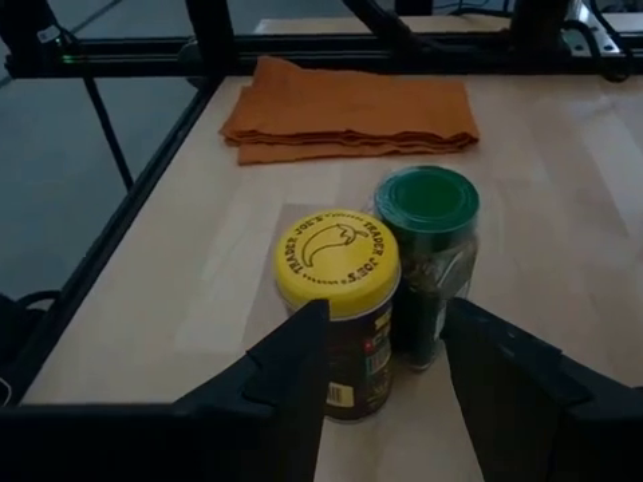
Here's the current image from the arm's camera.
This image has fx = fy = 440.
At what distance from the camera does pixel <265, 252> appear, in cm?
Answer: ~31.9 centimetres
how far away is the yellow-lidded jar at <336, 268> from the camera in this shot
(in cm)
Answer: ~15.8 centimetres
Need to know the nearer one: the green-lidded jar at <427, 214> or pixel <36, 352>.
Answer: The green-lidded jar at <427, 214>
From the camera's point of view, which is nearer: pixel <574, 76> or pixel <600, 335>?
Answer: Pixel <600, 335>
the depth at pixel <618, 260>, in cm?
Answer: ~28.1 centimetres
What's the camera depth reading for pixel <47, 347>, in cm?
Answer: ~27.8 centimetres
